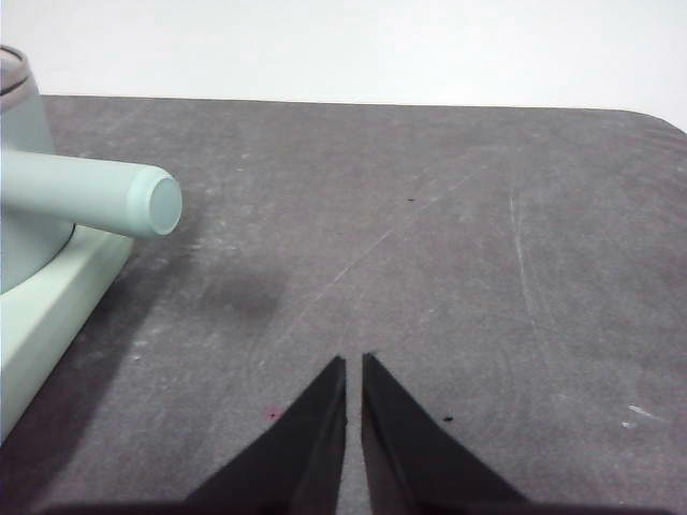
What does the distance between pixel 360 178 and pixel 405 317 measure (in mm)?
209

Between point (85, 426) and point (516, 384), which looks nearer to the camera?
point (85, 426)

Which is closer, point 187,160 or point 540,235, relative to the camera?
point 540,235

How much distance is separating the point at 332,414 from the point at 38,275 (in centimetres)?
22.2

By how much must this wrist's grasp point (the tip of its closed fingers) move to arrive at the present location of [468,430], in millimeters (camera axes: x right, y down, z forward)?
(58, 60, 124)

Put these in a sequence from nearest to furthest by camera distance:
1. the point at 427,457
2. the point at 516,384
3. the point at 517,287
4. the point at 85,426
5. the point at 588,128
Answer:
the point at 427,457, the point at 85,426, the point at 516,384, the point at 517,287, the point at 588,128

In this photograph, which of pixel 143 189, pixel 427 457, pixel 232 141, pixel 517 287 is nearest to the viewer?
pixel 427 457

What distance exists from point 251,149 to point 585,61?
46.1 cm

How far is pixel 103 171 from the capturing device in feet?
0.66

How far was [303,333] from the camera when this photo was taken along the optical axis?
11.88 inches

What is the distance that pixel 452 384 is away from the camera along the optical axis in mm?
272

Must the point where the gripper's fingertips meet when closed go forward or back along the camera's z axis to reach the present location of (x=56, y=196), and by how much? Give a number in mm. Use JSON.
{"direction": "forward", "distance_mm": 81}

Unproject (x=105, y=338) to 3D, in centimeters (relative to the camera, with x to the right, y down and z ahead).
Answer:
(-14.7, 4.9, 29.0)

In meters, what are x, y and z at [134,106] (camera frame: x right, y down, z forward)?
(-0.287, -0.198, 0.644)

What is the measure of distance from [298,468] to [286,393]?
0.20 m

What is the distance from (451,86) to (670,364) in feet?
1.60

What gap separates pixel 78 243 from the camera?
27.3 centimetres

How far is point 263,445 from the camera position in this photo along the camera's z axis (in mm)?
80

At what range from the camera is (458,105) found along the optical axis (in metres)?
0.69

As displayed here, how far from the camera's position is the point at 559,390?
273 mm

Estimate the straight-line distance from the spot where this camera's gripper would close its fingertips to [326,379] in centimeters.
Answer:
1.8

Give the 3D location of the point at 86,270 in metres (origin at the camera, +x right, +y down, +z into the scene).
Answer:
(-0.143, 0.008, 0.262)

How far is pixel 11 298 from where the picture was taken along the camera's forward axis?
23.2cm

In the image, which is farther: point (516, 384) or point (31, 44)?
point (31, 44)

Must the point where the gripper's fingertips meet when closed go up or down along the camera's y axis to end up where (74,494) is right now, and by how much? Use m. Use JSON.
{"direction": "down", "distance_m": 0.074}

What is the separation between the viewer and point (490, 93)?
0.68 m

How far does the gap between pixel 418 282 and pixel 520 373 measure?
9.8cm
